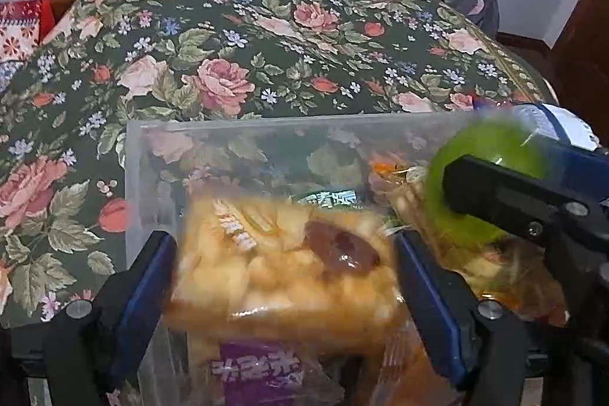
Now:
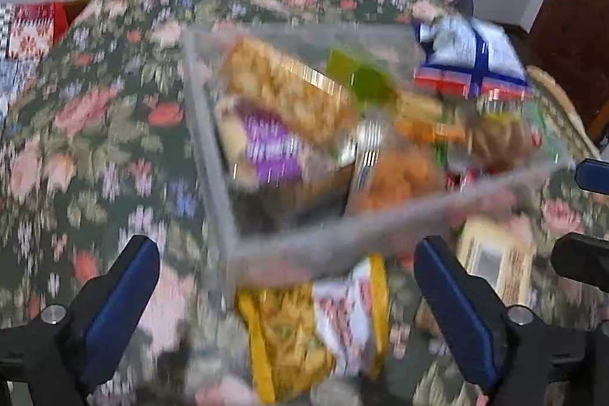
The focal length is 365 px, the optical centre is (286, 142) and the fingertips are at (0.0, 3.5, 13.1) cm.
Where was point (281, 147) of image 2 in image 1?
[265, 365]
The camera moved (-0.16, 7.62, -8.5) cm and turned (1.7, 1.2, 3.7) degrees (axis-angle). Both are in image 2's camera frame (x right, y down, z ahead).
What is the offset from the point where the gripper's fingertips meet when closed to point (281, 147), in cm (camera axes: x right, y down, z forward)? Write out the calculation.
Same point in image 1: (265, 365)
Lens distortion: too large to triangulate
Depth ≈ 18.7 cm
Right of the camera = (x − centre x) × depth / focal length = (281 − 286) × 18.7 / 365 = -0.3 cm
Down from the camera = (y − centre y) × depth / focal length = (147 − 142) × 18.7 / 365 = 0.3 cm
Offset = (right, down, depth) − fingertips = (-0.3, 0.3, 18.7) − (0.0, 3.5, 13.1) = (-0.3, -3.2, 5.6) cm
Would closing now pinch that exact spot? no
